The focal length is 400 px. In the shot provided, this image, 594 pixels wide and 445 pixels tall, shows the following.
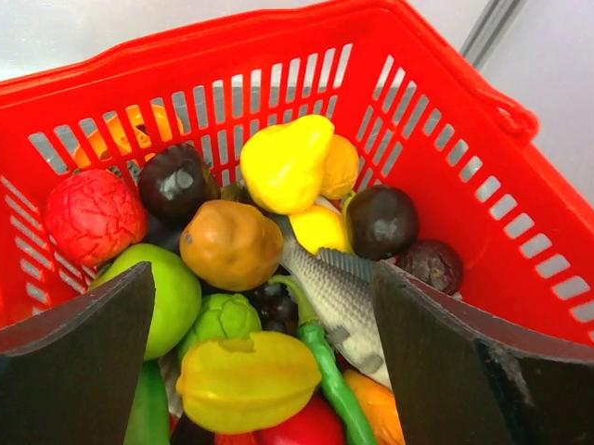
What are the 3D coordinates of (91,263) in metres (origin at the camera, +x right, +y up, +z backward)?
(-0.139, -0.028, -0.260)

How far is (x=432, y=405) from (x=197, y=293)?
0.211m

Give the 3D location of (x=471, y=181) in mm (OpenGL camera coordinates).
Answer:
(123, 29, -293)

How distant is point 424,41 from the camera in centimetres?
28.9

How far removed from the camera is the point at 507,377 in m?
0.069

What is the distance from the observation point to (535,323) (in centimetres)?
28.6

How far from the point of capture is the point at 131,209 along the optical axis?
27.1 cm

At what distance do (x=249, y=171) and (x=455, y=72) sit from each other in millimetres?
162

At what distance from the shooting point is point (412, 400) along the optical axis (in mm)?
112

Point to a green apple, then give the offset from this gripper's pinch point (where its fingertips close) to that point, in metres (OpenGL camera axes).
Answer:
[168,292], offset (-0.072, -0.029, -0.111)

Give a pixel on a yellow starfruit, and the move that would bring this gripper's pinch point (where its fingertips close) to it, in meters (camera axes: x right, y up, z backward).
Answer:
(247,380), offset (-0.017, -0.077, -0.087)

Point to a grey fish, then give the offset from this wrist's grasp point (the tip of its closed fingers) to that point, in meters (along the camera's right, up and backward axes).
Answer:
[335, 301], offset (0.042, -0.044, -0.165)

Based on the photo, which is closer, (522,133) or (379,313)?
(379,313)

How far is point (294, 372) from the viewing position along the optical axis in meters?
0.257

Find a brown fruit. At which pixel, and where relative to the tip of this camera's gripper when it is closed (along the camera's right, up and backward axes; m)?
[231, 244], offset (-0.032, 0.003, -0.120)

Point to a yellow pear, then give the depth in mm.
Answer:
(284, 165), 311 mm

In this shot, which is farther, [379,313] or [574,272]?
[574,272]

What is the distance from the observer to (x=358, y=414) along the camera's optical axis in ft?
0.918

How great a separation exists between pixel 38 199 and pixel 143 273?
0.187m

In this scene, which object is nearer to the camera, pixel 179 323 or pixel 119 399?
pixel 119 399

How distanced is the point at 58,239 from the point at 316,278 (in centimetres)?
19.0

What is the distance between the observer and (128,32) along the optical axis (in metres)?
0.505
